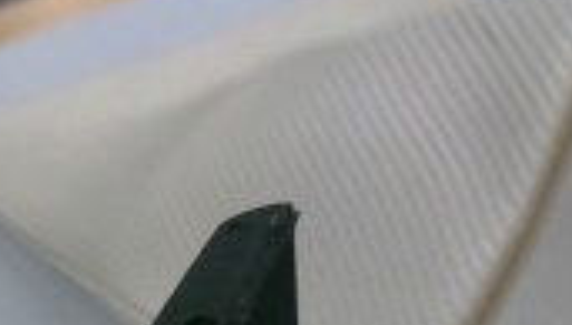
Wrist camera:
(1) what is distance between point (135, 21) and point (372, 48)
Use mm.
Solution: 273
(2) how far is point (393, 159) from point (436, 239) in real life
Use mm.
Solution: 28
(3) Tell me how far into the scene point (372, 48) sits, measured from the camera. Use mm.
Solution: 222
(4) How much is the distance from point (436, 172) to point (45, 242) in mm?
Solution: 177
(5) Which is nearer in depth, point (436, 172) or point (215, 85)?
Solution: point (436, 172)
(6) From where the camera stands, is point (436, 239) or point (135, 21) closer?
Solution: point (436, 239)
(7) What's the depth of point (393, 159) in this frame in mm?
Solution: 201
